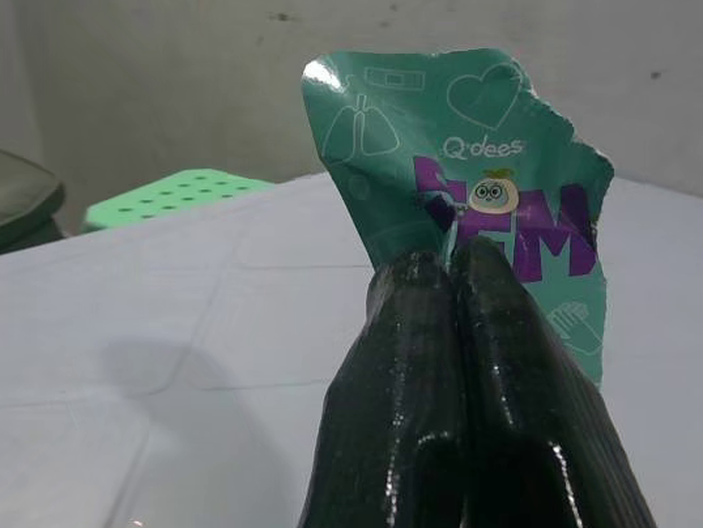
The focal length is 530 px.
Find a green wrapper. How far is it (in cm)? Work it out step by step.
Pixel: (481, 209)
Endpoints: (302, 86), (596, 242)
Apparent size = √((596 - 302)² + (242 - 86)²) = 333 px
Physical size ≈ 7.8 cm
Distance = focal length × physical size / apparent size = 530 × 7.8 / 333 = 12.4 cm
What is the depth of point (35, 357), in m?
0.23
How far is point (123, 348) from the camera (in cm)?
24.0
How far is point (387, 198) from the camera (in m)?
0.12
